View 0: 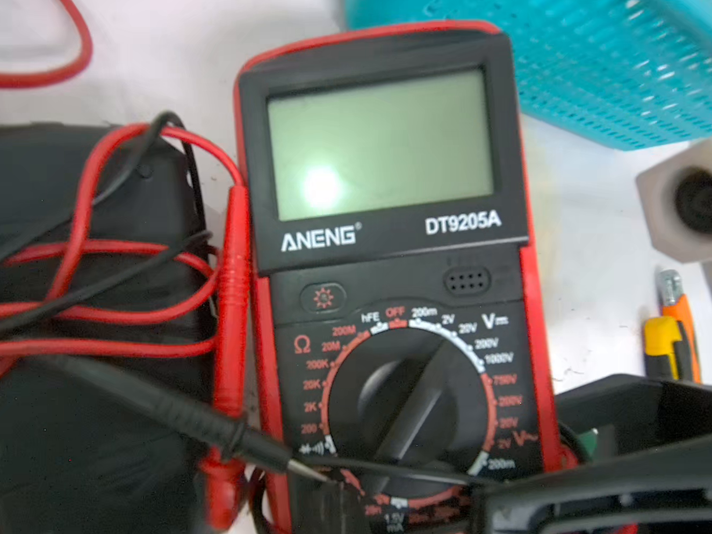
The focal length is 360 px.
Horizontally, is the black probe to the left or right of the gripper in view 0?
left
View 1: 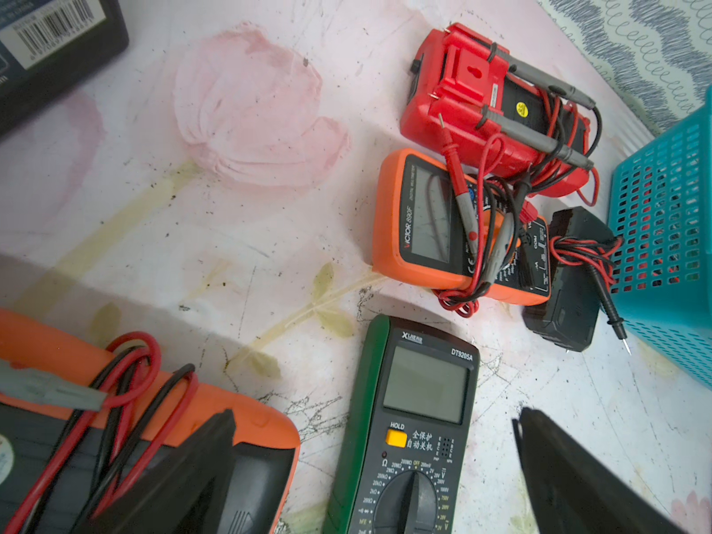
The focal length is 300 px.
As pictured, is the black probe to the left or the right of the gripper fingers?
right
